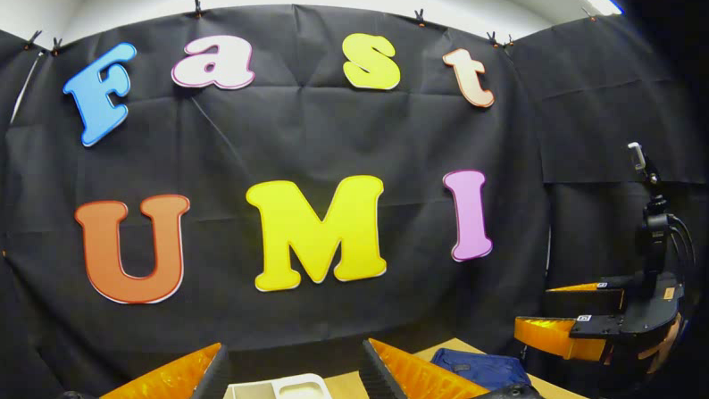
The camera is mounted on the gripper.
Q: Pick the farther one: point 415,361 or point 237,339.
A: point 237,339
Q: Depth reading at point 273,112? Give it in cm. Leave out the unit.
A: 61.4
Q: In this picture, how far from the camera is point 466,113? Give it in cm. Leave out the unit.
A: 83.2
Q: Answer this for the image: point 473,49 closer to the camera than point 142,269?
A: No.
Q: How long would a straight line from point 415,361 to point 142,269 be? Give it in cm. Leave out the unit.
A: 58.1
